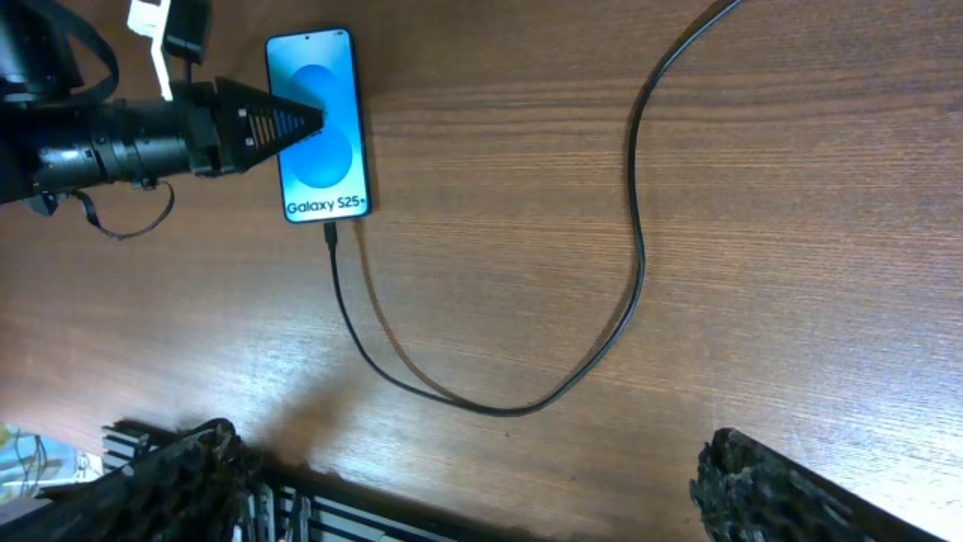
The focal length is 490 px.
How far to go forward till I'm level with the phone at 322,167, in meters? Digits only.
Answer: 0.343
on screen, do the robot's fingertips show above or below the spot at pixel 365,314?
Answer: below
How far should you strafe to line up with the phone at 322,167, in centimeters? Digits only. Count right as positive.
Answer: -13.5
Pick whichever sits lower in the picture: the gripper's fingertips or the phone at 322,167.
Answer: the gripper's fingertips
